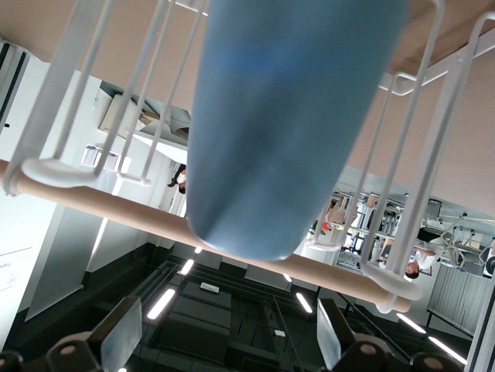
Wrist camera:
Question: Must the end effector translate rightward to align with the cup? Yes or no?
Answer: yes

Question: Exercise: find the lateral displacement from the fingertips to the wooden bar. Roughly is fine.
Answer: 6 centimeters to the left

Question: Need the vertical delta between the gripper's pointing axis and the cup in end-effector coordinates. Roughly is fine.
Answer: 9 centimeters up

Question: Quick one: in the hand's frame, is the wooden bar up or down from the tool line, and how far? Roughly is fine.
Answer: 5 centimeters up

